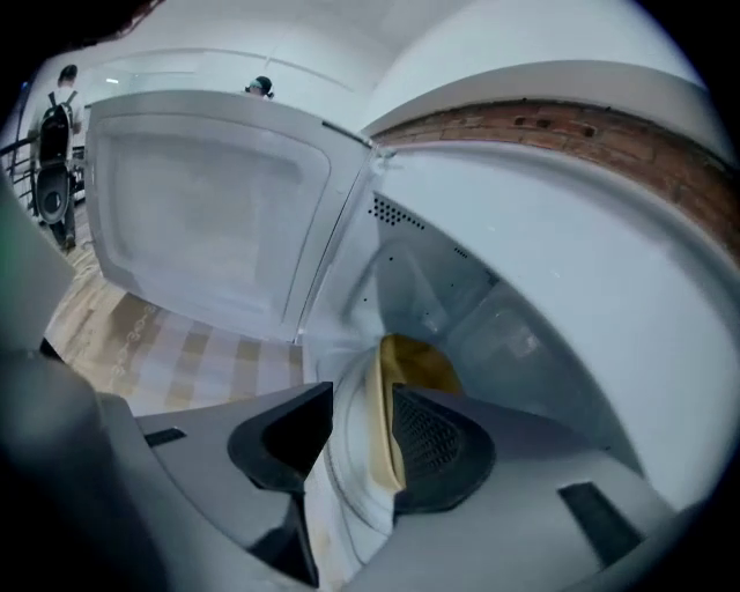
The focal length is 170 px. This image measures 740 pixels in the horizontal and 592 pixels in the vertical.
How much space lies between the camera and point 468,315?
0.942 ft

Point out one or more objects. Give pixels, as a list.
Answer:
- white round food container (347, 473)

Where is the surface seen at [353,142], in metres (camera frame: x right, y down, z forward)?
(-0.011, -0.107, 0.099)

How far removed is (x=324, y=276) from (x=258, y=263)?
0.215 feet

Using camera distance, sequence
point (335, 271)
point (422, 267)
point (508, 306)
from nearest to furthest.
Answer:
point (335, 271) < point (422, 267) < point (508, 306)

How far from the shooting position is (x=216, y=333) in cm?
18.5

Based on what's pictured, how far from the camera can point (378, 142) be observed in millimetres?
102

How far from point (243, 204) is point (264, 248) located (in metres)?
0.04

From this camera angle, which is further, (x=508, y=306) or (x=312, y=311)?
(x=508, y=306)

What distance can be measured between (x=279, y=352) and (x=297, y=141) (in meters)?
0.24

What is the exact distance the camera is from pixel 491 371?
9.56 inches

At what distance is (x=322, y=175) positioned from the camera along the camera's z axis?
11.1 centimetres

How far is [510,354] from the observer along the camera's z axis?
22.1 cm

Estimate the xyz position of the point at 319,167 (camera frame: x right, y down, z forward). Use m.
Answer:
(-0.035, -0.093, 0.107)

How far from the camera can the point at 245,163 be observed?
94mm

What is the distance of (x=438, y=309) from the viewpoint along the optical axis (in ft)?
0.86

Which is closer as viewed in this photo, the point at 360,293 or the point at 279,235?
the point at 279,235

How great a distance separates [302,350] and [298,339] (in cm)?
1.7
